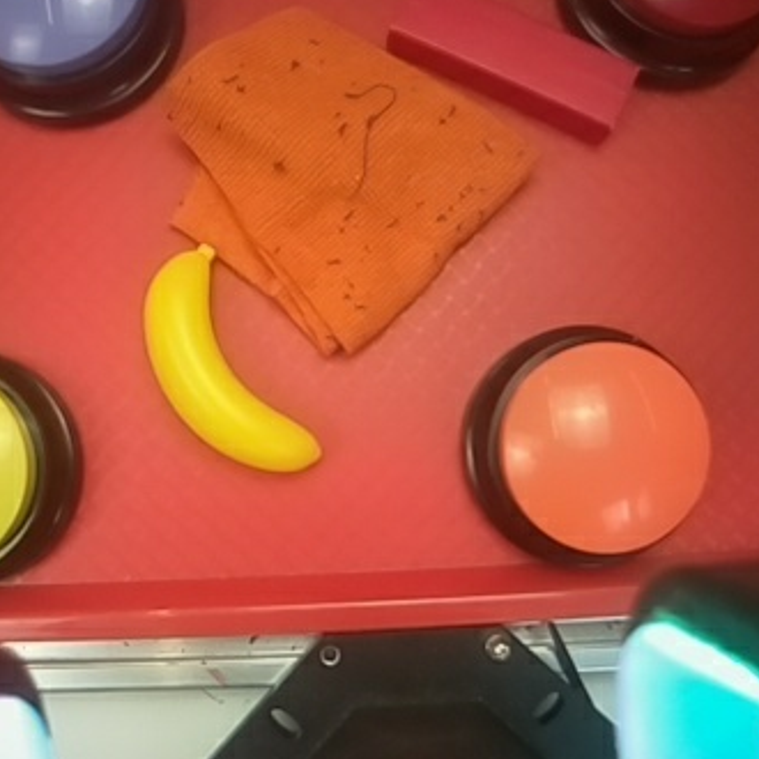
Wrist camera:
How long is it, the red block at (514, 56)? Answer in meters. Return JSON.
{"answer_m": 0.088}

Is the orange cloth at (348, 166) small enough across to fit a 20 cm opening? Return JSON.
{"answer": true}

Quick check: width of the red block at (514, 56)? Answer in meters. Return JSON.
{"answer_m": 0.031}

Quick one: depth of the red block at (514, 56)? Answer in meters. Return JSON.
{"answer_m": 0.270}

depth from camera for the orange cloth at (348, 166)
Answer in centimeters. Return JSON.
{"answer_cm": 25.7}

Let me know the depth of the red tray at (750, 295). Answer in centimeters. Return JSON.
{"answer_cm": 28.7}

